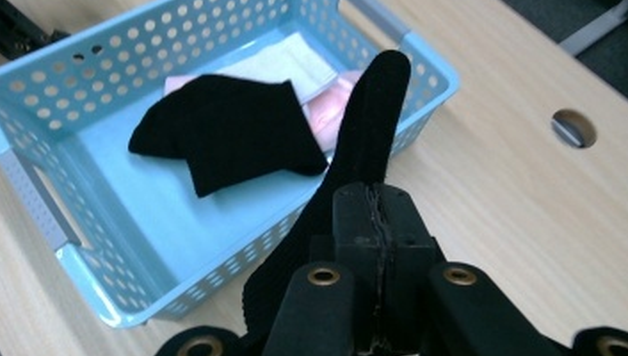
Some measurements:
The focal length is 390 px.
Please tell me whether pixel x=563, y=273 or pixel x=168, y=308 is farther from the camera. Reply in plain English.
Pixel x=563, y=273 is farther.
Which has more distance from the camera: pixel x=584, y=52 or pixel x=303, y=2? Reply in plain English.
Pixel x=584, y=52 is further away.
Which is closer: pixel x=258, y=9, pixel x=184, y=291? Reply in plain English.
Looks like pixel x=184, y=291.
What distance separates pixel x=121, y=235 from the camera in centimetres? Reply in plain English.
Approximately 31.2 cm.
